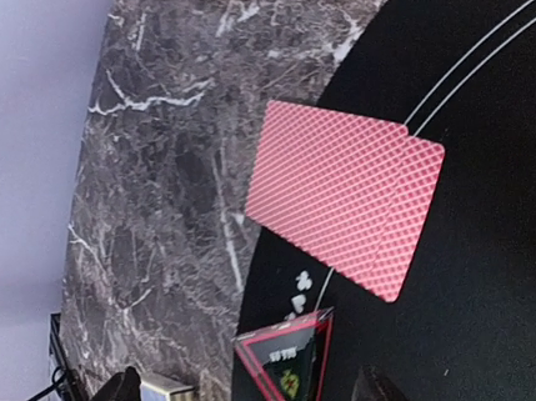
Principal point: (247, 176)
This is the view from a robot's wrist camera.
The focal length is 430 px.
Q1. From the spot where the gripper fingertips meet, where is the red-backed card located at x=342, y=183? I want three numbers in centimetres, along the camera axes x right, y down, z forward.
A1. (4.0, -4.9, 8.6)

